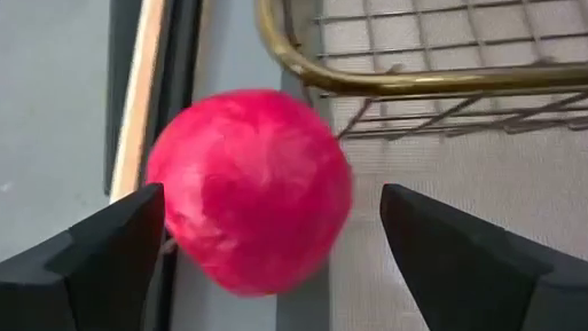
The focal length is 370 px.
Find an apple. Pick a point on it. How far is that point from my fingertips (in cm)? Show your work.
Where the fingertips would meet: pixel (275, 199), depth ~ 11.0 cm
Apple: pixel (249, 190), depth ~ 11.5 cm
Forward = object depth - fingertip depth = 11.5 - 11.0 = 0.5 cm
Right of the fingertips ~ -0.7 cm
Down from the fingertips ~ -0.2 cm
Total distance = sqrt(forward**2 + right**2 + down**2) = sqrt(0.5**2 + (-0.7)**2 + (-0.2)**2) = 0.9 cm
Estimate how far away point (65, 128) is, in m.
1.193
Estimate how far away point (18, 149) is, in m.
1.199
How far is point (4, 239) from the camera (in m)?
1.105
